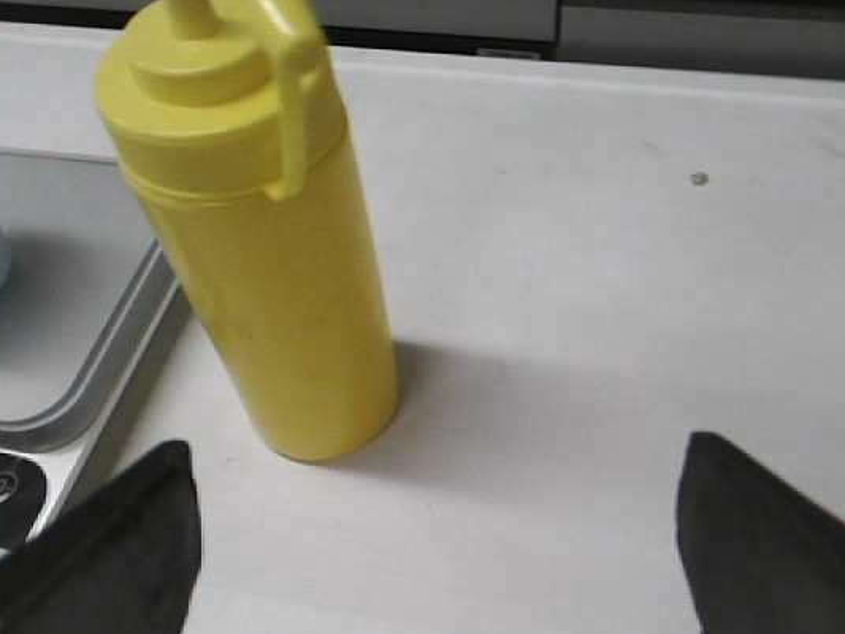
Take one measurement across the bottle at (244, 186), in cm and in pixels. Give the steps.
Real size ≈ 5.7 cm
Edge pixels: (148, 215), (352, 155)
Size in the image = √((352 - 148)² + (215 - 155)²) = 213 px
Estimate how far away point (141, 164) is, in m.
0.194
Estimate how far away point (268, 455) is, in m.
0.310
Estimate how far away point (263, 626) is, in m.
0.268
